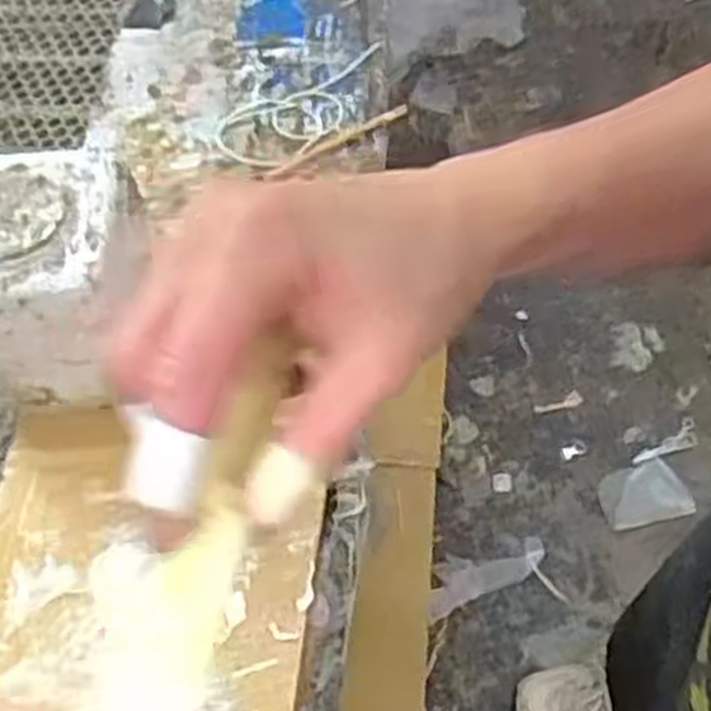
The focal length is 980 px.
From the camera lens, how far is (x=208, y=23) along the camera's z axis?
89.4 cm

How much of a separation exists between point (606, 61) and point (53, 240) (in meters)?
1.604

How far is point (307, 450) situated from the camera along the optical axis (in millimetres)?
257

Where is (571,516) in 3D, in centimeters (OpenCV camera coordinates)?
(31.9, 23.5, 140.4)

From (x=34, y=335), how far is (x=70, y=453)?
8.0cm

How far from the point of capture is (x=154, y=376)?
24.0cm

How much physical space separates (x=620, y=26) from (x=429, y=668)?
1.328 metres

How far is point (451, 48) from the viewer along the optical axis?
1.803 metres

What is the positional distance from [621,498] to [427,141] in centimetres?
73.3

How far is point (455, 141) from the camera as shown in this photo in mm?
1771

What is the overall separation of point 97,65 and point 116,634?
547 mm

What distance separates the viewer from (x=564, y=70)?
188.3 cm

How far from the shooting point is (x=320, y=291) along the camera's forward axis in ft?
0.839

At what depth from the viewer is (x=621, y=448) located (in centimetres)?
143.6

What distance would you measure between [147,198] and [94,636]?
36.9 centimetres

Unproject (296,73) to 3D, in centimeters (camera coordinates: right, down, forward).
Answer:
(-4.8, -24.3, 85.3)

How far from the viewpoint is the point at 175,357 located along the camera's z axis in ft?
0.789

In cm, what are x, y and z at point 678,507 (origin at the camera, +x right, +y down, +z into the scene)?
(46.8, 21.9, 137.2)
